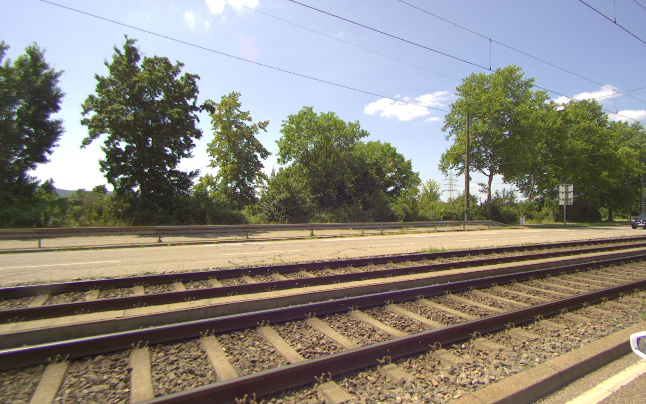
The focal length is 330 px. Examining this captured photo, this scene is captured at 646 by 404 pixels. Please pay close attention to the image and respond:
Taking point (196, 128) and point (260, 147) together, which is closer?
point (196, 128)

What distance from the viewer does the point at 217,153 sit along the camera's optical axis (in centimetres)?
2812

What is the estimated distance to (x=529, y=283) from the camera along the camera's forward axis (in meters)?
6.66

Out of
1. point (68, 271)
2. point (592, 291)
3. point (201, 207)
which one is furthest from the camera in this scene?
point (201, 207)

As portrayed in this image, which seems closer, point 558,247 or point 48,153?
point 558,247

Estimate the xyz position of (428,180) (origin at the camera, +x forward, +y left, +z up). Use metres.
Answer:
(44.64, -13.86, 3.10)

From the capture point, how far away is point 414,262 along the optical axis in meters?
8.95

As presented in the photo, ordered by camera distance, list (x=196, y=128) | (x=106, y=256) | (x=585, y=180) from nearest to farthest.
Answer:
1. (x=106, y=256)
2. (x=196, y=128)
3. (x=585, y=180)

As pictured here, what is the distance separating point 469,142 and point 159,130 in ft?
105

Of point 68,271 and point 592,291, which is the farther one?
point 68,271

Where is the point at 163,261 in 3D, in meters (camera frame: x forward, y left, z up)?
(9.52, 4.66, -1.57)

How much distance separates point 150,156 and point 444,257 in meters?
16.1

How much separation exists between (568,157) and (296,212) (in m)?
40.2

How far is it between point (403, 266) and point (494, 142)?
103ft

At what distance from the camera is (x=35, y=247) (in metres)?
11.8

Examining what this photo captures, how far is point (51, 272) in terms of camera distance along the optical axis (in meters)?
7.73

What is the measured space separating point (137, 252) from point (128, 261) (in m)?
2.40

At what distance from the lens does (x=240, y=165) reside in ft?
81.3

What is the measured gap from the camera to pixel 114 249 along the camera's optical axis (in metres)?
12.0

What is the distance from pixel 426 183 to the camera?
45346 mm

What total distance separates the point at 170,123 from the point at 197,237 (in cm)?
826

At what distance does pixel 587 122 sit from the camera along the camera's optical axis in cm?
4655

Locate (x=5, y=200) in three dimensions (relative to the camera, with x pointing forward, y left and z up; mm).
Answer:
(18239, 17608, 195)
